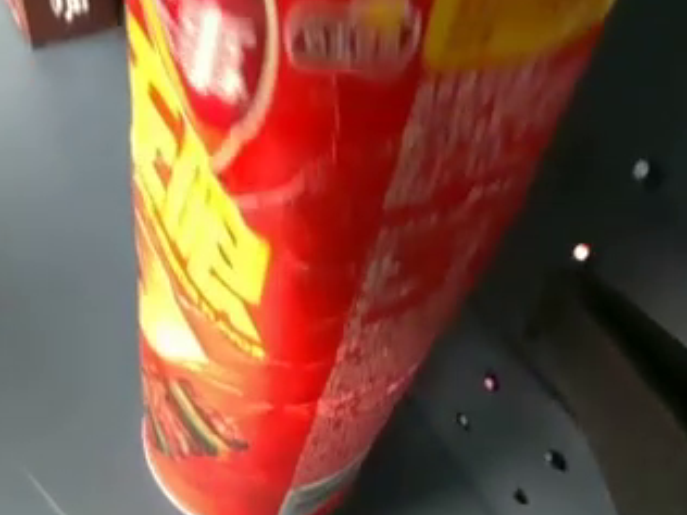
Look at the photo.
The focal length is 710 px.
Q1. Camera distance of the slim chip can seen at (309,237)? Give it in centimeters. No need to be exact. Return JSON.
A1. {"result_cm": 10}

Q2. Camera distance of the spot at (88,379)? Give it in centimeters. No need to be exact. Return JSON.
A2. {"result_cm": 24}

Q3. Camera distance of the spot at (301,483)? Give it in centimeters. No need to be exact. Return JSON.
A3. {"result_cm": 17}

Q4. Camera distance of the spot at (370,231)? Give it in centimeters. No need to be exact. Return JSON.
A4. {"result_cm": 10}

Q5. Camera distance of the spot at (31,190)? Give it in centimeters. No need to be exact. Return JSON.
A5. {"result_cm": 28}

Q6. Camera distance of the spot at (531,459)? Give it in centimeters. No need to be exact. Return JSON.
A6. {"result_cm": 19}

